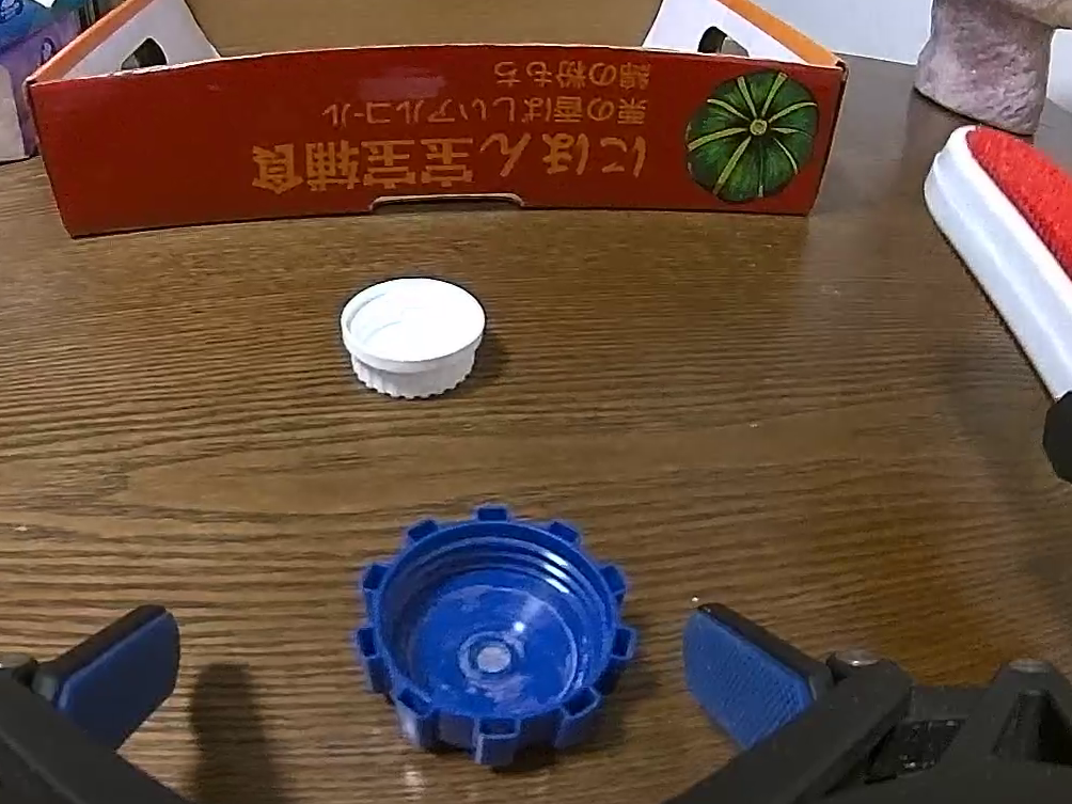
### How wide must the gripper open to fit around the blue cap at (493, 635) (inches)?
2.0

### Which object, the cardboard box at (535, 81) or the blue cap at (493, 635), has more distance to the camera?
cardboard box

